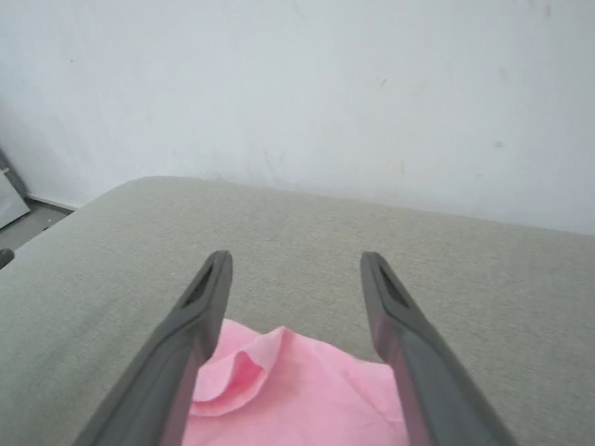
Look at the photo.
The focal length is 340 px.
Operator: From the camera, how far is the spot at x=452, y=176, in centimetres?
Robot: 50.5 centimetres
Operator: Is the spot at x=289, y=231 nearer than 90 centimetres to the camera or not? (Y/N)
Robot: Y
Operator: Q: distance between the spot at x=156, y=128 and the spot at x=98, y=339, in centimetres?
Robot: 64.6 centimetres
